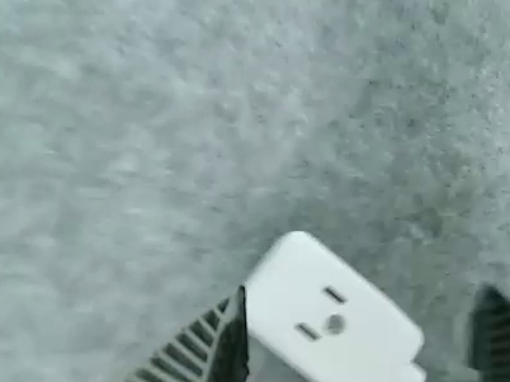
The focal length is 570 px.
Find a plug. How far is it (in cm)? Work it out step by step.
Position in the image: (315, 311)
Opposite edges: (301, 375), (372, 286)
Apparent span = sqrt((372 - 301)^2 + (375 - 286)^2) = 114 px
Real span: about 3.0 cm
Depth = focal length * real span / apparent span = 570 * 3.0 / 114 = 15.0 cm
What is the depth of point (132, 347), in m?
0.158
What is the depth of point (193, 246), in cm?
16.4
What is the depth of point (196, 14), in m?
0.169
